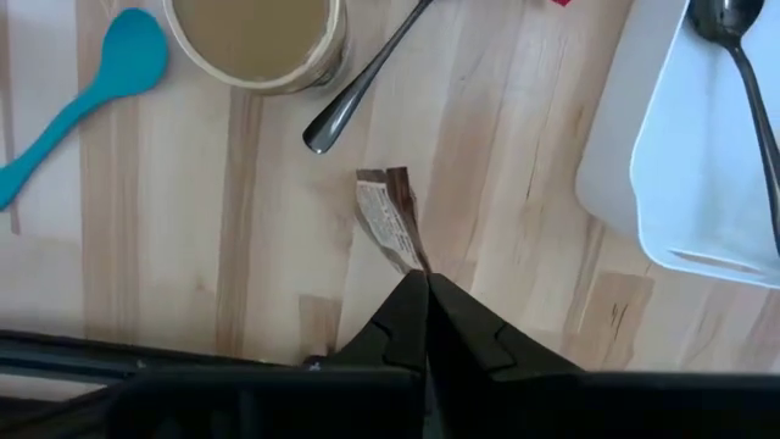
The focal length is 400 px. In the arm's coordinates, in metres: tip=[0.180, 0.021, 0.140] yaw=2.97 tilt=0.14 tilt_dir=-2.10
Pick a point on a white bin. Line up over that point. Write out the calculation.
White bin: at (700, 183)
Going straight down, the gripper lands at: (395, 194)
Offset right in the picture ≈ 0.204 m
Offset up in the picture ≈ 0.007 m
Picture right, in the arm's axes = (cos(yaw), sin(yaw)) = (cos(2.97), sin(2.97)) = (-0.985, 0.171)
Picture up, in the arm's axes = (-sin(yaw), cos(yaw)) = (-0.171, -0.985)
Move = offset right × picture right + offset up × picture up = 0.204 × (-0.985, 0.171) + 0.007 × (-0.171, -0.985) = (-0.202, 0.028) m
Target = tip + move = (0.180, 0.021) + (-0.202, 0.028) = (-0.022, 0.049) m
Length of the move = √((-0.202)² + 0.028²) = 0.204 m
Lined up before moving (within 0.02 m)? 0.204 ≥ 0.02, so no
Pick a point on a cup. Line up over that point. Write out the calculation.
Cup: at (255, 44)
Going straight down, the gripper lands at: (395, 194)
Offset right in the picture ≈ -0.054 m
Offset up in the picture ≈ 0.071 m
Picture right, in the arm's axes = (cos(yaw), sin(yaw)) = (cos(2.97), sin(2.97)) = (-0.985, 0.171)
Picture up, in the arm's axes = (-sin(yaw), cos(yaw)) = (-0.171, -0.985)
Move = offset right × picture right + offset up × picture up = -0.054 × (-0.985, 0.171) + 0.071 × (-0.171, -0.985) = (0.041, -0.079) m
Target = tip + move = (0.180, 0.021) + (0.041, -0.079) = (0.221, -0.058) m
Length of the move = √(0.041² + (-0.079)²) = 0.089 m
Lined up before moving (within 0.02 m)? 0.089 ≥ 0.02, so no
